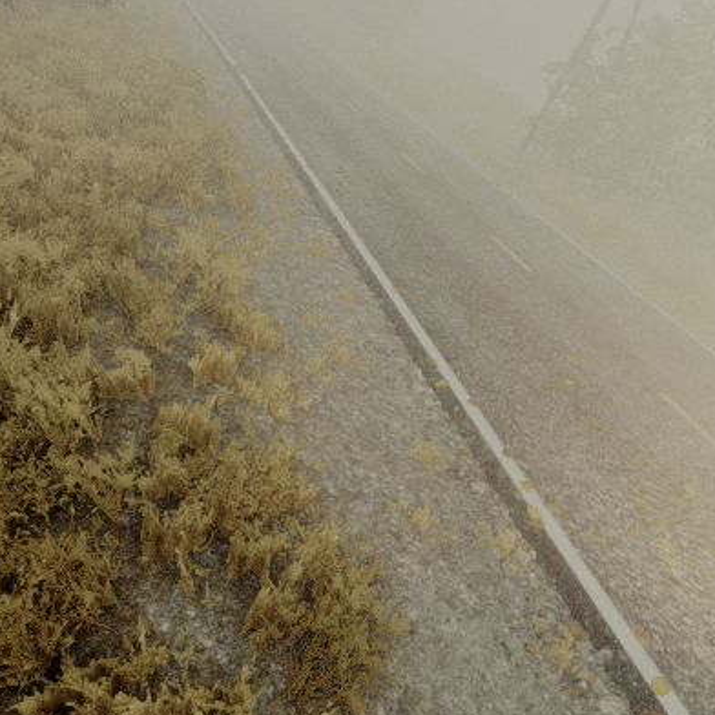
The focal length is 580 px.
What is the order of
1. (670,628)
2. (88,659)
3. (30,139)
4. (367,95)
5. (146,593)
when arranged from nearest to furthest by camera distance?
(88,659) < (146,593) < (670,628) < (30,139) < (367,95)

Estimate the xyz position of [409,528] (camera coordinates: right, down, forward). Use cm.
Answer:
(42, 140, 476)

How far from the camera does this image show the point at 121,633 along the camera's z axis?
3.27 metres

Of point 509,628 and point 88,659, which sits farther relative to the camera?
point 509,628

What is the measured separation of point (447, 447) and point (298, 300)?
279 centimetres

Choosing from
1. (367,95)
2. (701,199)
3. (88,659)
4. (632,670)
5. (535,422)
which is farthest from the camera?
(367,95)

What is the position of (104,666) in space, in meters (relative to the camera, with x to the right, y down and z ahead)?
(-1.33, 1.63, 2.97)

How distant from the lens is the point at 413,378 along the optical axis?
22.0 ft

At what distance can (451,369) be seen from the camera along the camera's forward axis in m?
6.96

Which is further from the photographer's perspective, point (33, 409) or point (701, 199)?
point (701, 199)

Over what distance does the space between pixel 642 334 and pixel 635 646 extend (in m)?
7.19

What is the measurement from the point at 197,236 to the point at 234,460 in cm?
352

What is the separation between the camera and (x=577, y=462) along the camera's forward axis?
617cm

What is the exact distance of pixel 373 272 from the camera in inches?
338

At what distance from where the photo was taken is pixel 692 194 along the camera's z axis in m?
20.5

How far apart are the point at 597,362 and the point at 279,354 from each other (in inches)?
193

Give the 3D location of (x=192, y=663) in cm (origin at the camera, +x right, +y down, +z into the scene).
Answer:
(-95, 175, 324)

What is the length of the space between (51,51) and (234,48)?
10.3 meters

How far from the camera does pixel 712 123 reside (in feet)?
64.7

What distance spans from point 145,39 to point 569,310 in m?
13.4

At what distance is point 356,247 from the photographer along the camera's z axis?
9194mm

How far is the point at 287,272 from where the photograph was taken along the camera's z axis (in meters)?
7.86
